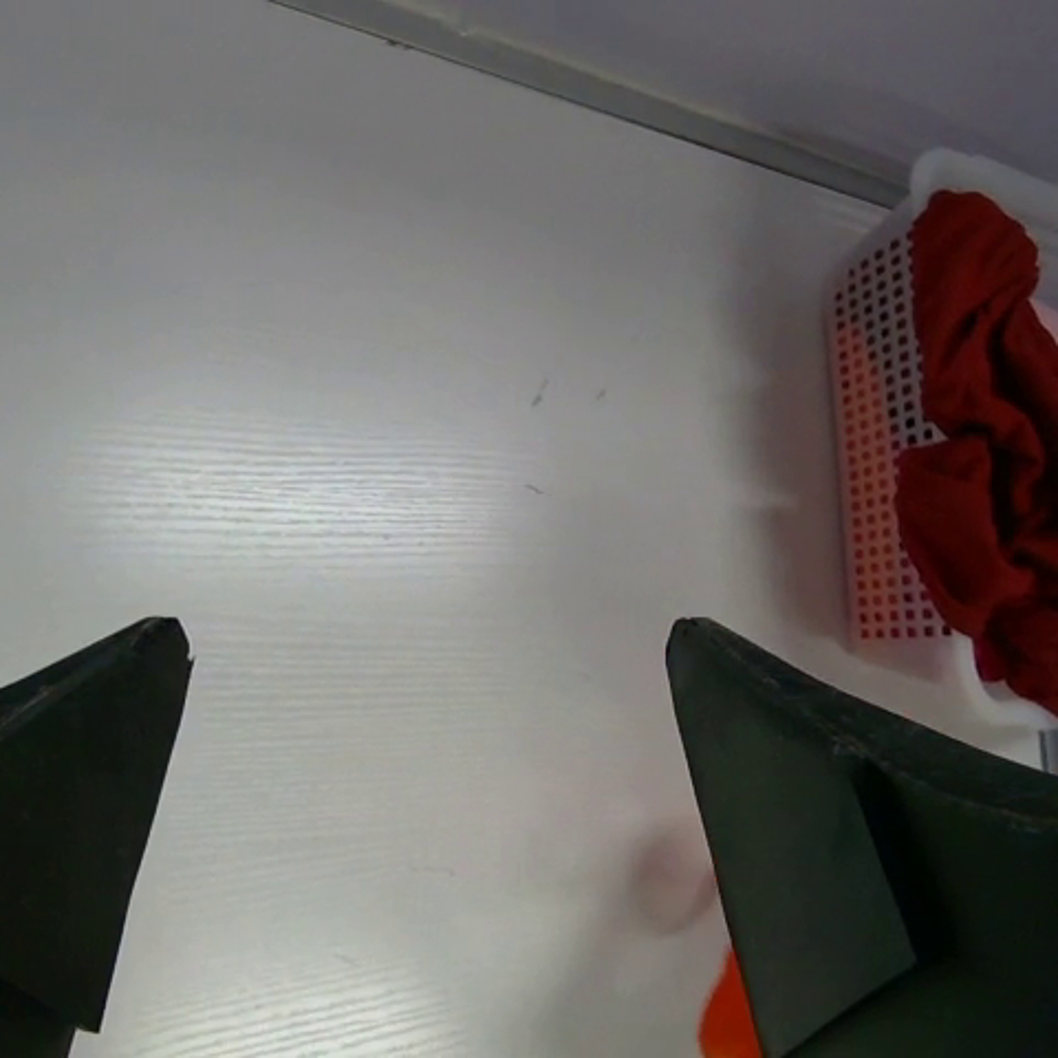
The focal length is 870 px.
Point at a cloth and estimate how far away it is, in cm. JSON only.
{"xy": [1026, 512], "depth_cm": 47.1}
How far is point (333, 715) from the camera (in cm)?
40.7
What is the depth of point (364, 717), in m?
0.414
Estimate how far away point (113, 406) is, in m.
0.380
